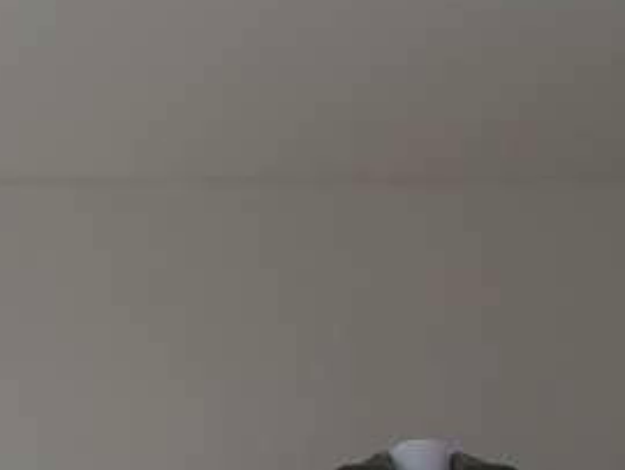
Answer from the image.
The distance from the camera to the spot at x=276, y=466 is 41 centimeters.
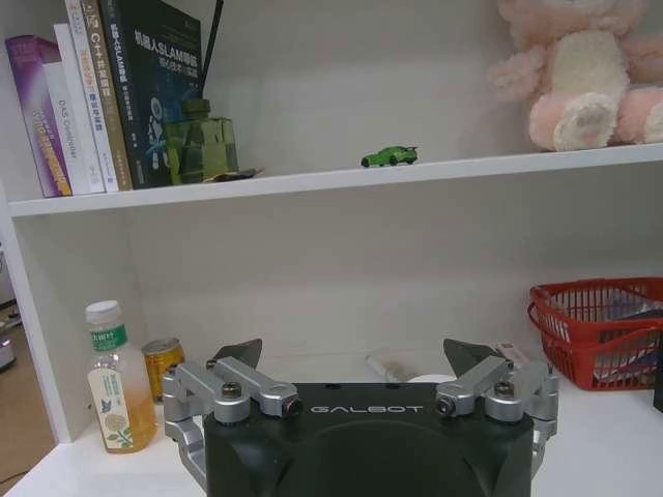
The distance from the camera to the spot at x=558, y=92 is 52 centimeters.
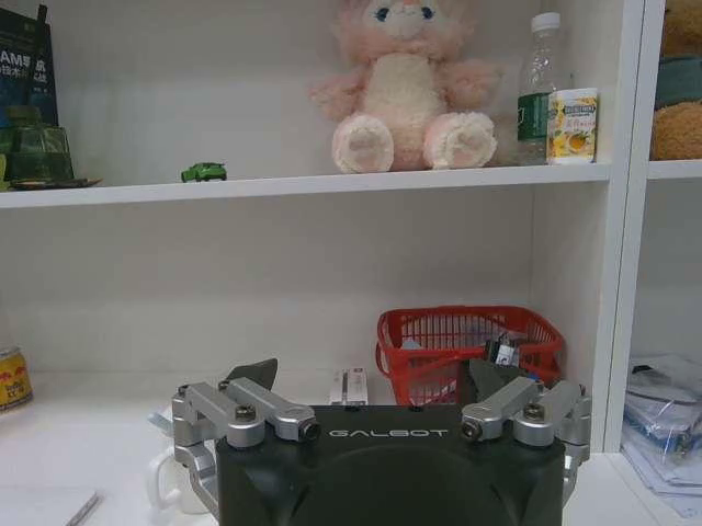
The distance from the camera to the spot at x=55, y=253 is 78 centimeters.
